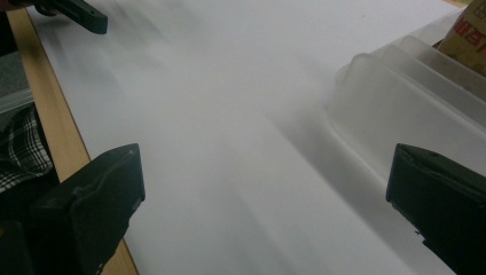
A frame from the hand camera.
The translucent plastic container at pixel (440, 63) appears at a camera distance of 18.9 centimeters.
